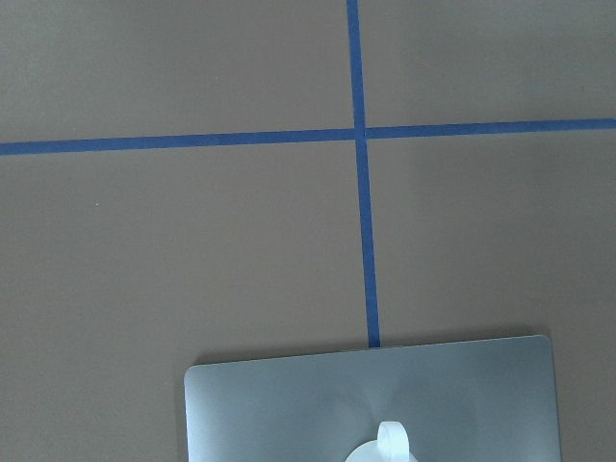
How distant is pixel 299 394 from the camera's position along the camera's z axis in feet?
1.19

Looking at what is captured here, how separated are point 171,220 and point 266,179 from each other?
87mm

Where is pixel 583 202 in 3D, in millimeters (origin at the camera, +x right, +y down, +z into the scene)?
(248, -27, 401)

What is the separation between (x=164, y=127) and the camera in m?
0.38

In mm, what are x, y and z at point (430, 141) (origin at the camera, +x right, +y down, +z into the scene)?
(108, -81, 394)

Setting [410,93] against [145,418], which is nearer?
[145,418]

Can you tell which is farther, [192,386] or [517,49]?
[517,49]

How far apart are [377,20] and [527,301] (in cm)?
28.2

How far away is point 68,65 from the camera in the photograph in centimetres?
37.6

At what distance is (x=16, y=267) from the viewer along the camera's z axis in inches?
14.41

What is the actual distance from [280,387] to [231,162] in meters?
0.19

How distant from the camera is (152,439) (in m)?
0.36

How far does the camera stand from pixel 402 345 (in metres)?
0.38

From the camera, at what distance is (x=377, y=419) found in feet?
1.21

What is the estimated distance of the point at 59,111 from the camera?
1.227 feet

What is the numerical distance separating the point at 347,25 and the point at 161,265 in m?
0.26

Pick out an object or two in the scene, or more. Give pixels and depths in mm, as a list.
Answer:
- laptop (318,405): 364 mm

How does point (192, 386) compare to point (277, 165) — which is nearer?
point (192, 386)
